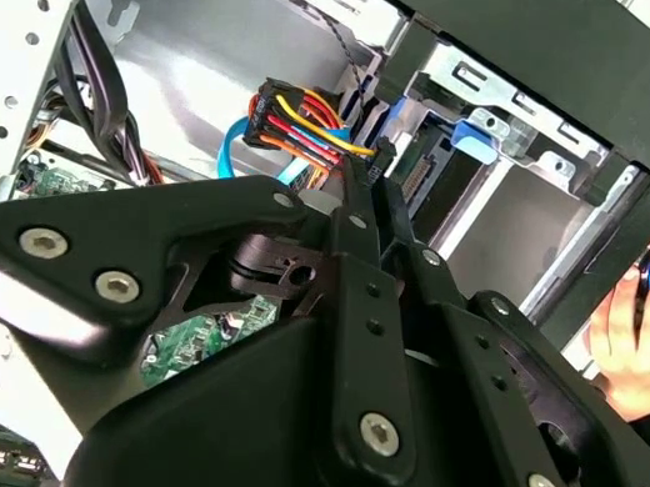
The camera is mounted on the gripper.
The additional distance from the camera to point <478, 105>, beyond point <11, 68>, is 0.03 metres.
The additional distance from the camera to point <413, 8>, beyond point <398, 433>, is 0.07 metres.
The additional distance from the camera to point <154, 144>, beyond point <23, 140>, is 0.17 metres.
